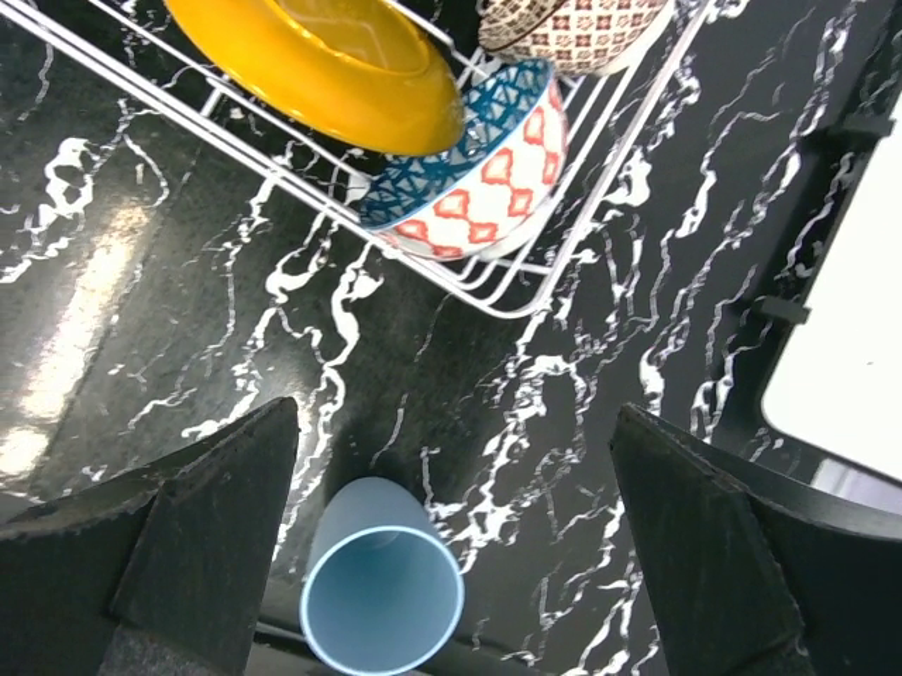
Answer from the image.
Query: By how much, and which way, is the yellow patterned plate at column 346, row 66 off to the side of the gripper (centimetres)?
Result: 4.4 centimetres left
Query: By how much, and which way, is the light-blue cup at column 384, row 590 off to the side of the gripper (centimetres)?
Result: 4.1 centimetres left
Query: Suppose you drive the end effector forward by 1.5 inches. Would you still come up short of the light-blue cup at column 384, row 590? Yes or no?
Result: no
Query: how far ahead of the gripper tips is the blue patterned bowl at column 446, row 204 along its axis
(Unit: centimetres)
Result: 11.7 centimetres
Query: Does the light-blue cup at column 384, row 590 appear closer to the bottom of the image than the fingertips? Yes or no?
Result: yes
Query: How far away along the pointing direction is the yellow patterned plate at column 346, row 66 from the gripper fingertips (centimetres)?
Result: 15.6 centimetres
